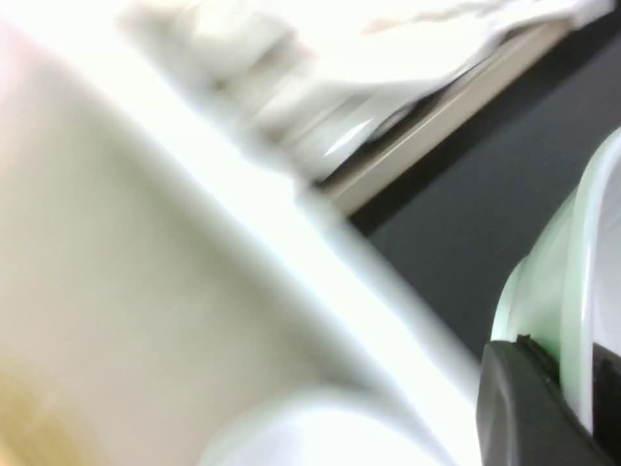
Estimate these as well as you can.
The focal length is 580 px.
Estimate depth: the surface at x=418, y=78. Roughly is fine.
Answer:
Looks like 30 cm.
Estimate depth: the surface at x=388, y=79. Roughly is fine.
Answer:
Looks like 31 cm.
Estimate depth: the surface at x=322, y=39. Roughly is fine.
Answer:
Looks like 31 cm.
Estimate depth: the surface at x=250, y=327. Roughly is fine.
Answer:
Looks like 36 cm.
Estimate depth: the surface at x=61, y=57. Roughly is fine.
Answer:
Looks like 38 cm.
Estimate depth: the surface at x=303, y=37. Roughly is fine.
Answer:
Looks like 31 cm.
